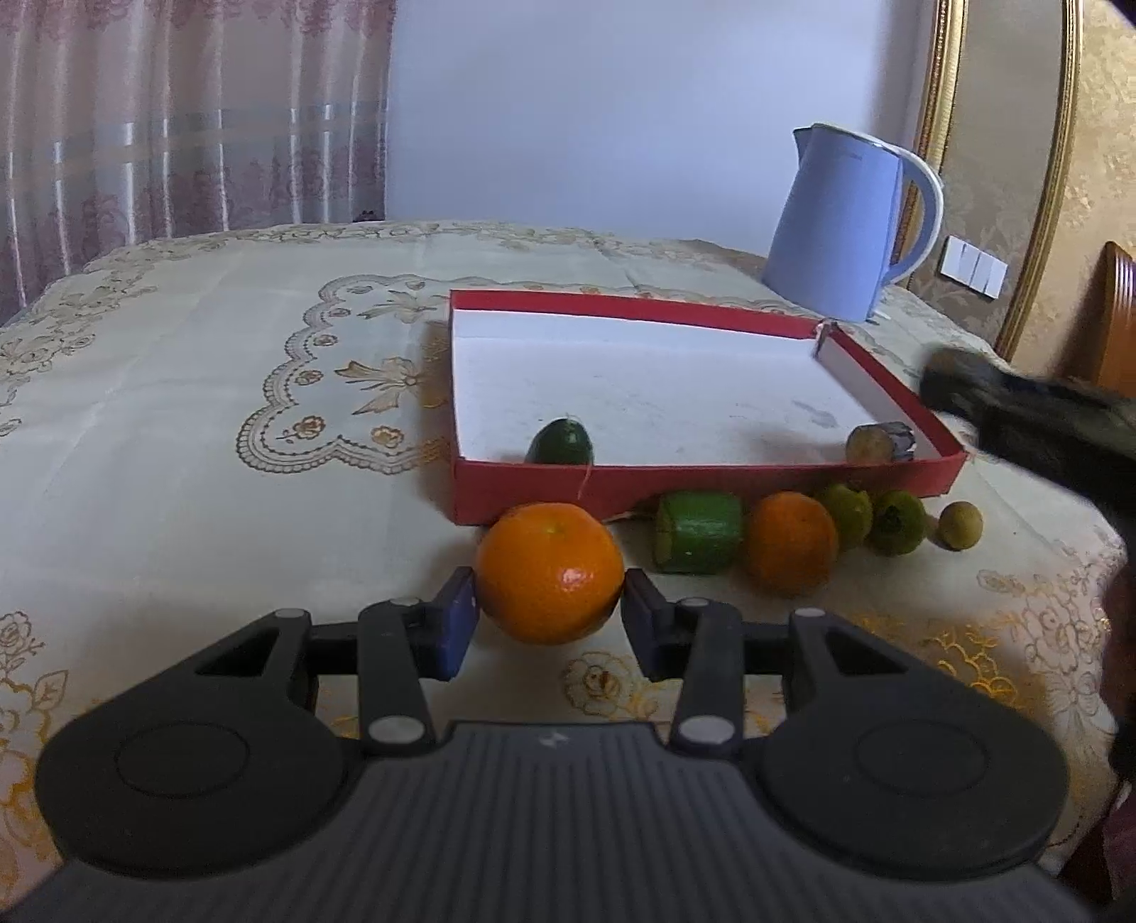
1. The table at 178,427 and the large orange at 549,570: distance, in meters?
roughly 0.235 m
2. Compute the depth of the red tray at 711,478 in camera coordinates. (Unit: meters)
roughly 0.215 m
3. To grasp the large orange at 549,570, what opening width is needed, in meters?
roughly 0.040 m
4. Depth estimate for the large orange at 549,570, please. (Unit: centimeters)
roughly 13.1 cm
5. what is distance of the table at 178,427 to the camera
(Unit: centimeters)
roughly 23.8 cm
